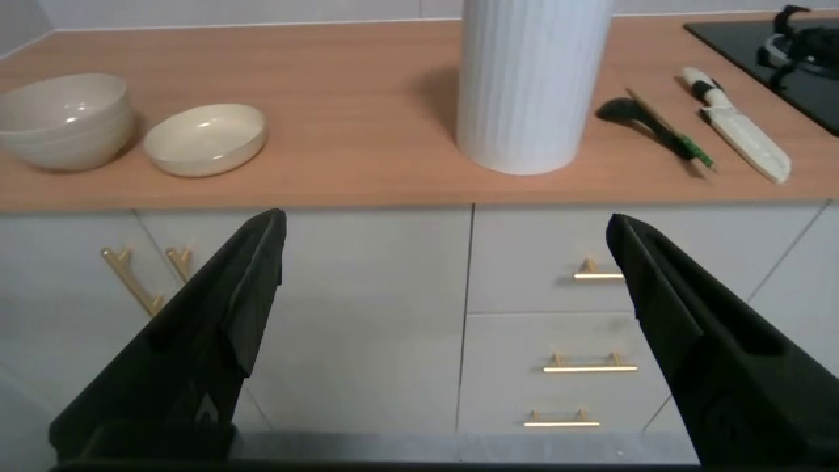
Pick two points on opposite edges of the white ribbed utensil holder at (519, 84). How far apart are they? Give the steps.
Real span ≈ 12.6 cm
Edge pixels: (461, 81), (593, 88)
Span in pixels = √((593 - 461)² + (88 - 81)²) = 132 px
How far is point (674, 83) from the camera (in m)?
0.61
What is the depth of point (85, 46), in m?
0.75
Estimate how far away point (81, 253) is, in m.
0.52
